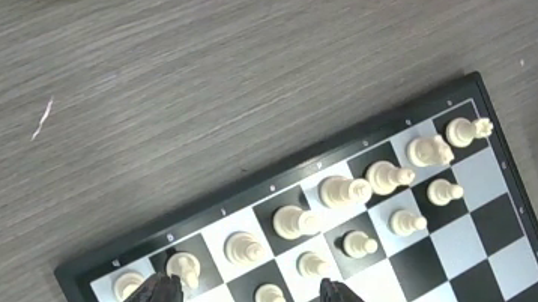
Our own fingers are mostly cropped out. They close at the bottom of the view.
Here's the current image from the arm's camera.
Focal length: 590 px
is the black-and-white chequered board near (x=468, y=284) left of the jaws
no

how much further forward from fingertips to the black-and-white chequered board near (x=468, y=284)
about 12.2 cm

